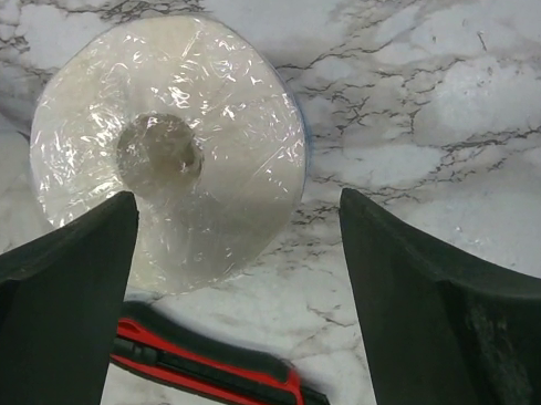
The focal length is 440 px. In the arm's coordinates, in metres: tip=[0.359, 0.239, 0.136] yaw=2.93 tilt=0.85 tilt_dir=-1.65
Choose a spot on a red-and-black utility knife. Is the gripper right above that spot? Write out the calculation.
Red-and-black utility knife: at (154, 348)
Where the gripper would land: (243, 193)
Gap right in the image ≈ -0.074 m
Gap up in the image ≈ -0.112 m
Image right, in the arm's axes = (cos(yaw), sin(yaw)) = (cos(2.93), sin(2.93)) = (-0.978, 0.210)
Image up, in the arm's axes = (-sin(yaw), cos(yaw)) = (-0.210, -0.978)
Move = gap right × image right + gap up × image up = -0.074 × (-0.978, 0.210) + (-0.112) × (-0.210, -0.978) = (0.096, 0.094) m
New position = tip + move = (0.359, 0.239) + (0.096, 0.094) = (0.455, 0.333) m
Length of the move = √(0.096² + 0.094²) = 0.134 m
Lined up (within 0.02 m)? 0.134 ≥ 0.02, so no
